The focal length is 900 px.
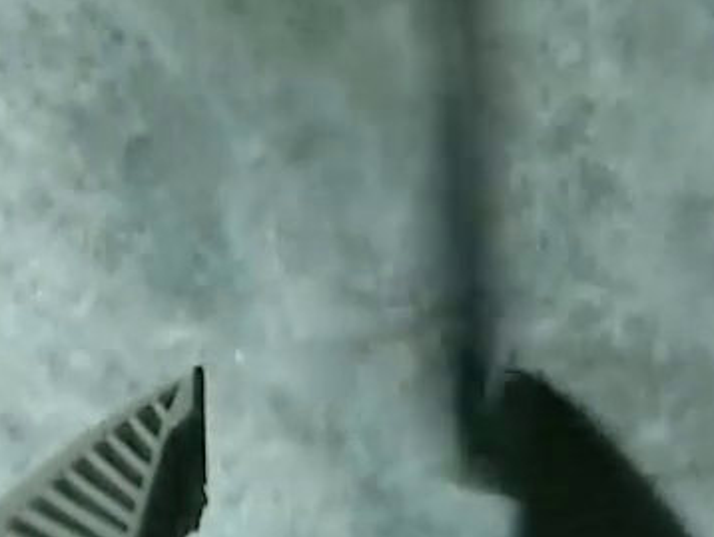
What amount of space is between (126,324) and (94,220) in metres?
0.02

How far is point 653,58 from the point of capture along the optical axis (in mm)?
107

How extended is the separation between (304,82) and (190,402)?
43mm

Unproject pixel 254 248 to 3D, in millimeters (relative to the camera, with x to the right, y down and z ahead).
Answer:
(-14, -3, 119)

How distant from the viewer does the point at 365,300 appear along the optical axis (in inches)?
4.98

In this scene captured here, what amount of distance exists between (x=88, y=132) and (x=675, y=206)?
0.07m

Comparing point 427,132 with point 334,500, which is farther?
point 334,500

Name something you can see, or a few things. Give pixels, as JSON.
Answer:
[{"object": "blurred black cord", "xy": [449, 72]}]

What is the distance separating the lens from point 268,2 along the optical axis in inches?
3.85

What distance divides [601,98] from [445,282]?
3.2cm

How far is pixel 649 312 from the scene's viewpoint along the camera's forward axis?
0.13m

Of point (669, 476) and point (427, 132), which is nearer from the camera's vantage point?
point (427, 132)

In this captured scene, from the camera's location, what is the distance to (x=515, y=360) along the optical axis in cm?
13.6

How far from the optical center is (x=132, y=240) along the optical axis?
0.383ft

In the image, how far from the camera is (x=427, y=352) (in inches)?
5.27

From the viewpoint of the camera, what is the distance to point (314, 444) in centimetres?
14.5

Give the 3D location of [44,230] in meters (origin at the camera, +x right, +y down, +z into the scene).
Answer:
(-0.040, -0.005, 0.114)
